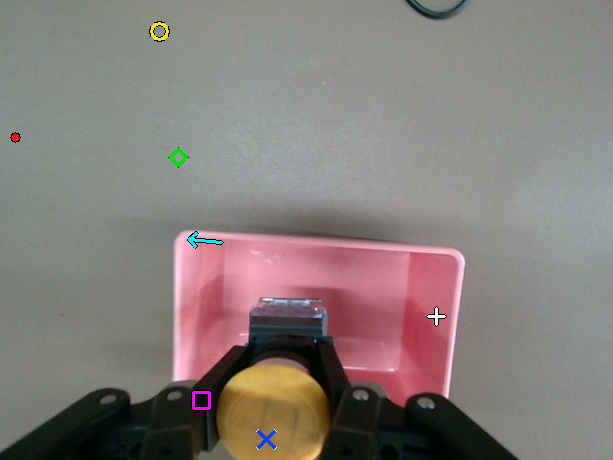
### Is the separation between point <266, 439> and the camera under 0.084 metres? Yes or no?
no

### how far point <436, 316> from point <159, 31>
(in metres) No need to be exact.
0.25 metres

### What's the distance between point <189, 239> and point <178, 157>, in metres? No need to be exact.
0.09 metres

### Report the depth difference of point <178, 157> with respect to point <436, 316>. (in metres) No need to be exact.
0.04 metres

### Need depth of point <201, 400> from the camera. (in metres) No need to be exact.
0.11 metres

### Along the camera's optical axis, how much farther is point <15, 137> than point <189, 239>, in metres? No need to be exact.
0.06 metres

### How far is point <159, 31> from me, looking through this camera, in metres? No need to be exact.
0.24 metres

